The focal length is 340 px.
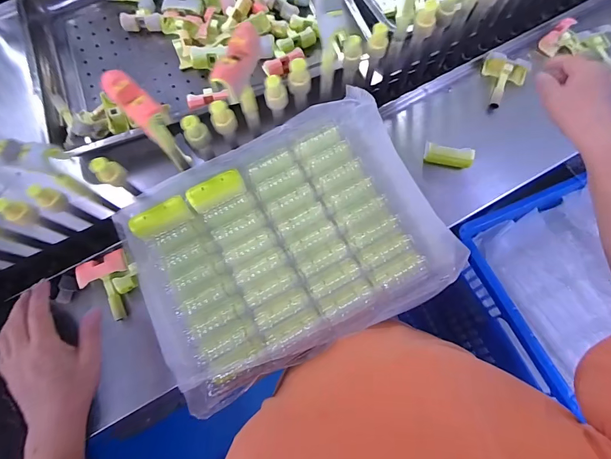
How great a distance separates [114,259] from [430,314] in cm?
73.5

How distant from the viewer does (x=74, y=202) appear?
17.09 inches

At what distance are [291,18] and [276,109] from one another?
0.313m

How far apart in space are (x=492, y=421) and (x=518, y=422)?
0.019m

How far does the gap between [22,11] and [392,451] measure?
0.920 meters

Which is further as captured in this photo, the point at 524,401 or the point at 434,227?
the point at 434,227

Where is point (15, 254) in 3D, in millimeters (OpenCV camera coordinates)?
(-420, 36, 489)

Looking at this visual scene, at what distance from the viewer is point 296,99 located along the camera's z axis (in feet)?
1.573

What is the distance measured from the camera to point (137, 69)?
0.656 meters

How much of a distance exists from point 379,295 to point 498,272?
34.5 cm

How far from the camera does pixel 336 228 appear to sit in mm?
481

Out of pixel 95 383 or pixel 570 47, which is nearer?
pixel 95 383

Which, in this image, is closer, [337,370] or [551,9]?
[337,370]

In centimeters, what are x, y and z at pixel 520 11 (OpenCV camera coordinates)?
(36.9, -37.5, 58.3)

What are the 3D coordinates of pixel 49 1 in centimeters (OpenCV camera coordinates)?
(-51.0, -45.5, 67.2)

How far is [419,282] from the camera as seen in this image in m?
0.451

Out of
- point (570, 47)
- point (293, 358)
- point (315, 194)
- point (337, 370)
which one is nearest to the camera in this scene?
point (337, 370)

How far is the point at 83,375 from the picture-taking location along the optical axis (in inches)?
13.89

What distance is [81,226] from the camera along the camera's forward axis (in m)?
0.504

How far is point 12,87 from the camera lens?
87.3cm

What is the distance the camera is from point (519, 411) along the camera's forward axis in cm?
24.9

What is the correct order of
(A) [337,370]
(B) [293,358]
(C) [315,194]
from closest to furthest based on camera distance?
(A) [337,370] < (B) [293,358] < (C) [315,194]

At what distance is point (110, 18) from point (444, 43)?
2.113ft
